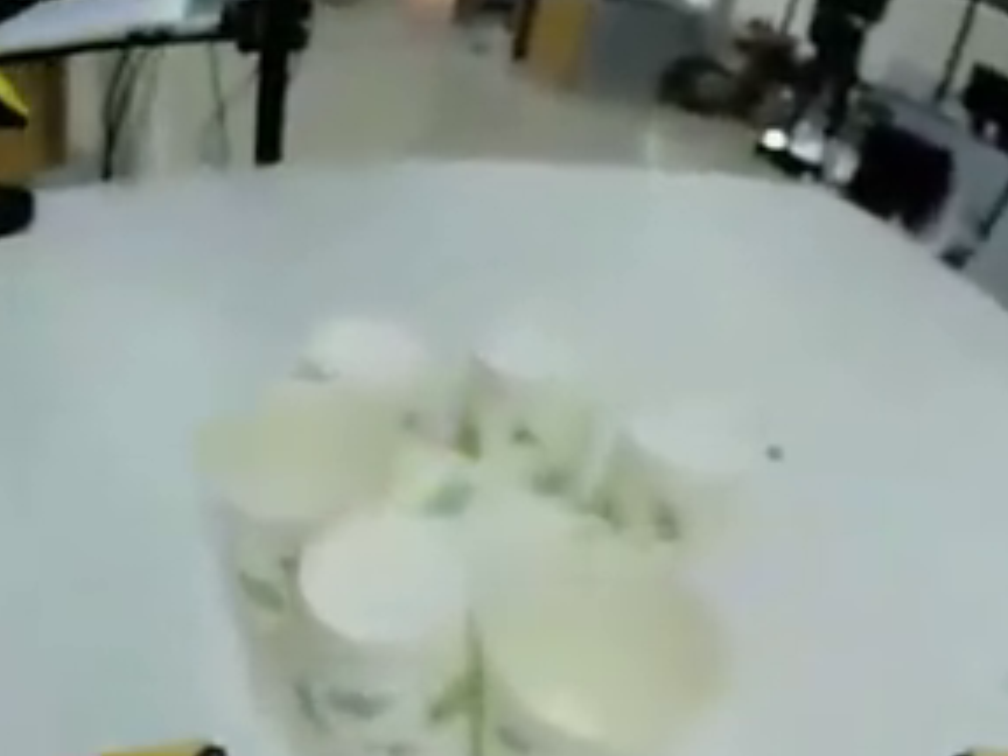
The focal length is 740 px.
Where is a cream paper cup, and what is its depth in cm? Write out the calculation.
Pixel: (530, 414)
Edge pixels: (466, 403), (594, 419)
Span in the image = √((594 − 466)² + (419 − 403)²) = 129 px
Physical span ≈ 5.5 cm
Distance from the camera = focal length × physical span ÷ span in the image = 740 × 5.5 ÷ 129 = 31.6 cm
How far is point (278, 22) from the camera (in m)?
0.669
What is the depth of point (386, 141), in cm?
308.6
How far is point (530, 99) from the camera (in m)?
4.273
